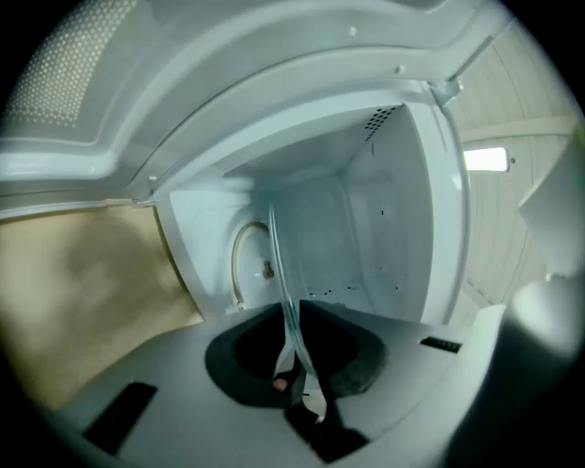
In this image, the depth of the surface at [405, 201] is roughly 11.9 cm.
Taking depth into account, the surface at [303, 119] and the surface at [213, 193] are 12.5 cm apart.
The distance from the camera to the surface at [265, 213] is 28.4 cm.
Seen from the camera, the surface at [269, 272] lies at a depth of 25.1 cm.
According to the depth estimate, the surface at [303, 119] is 7.0 cm from the camera.
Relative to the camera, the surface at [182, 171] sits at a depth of 8.5 cm.
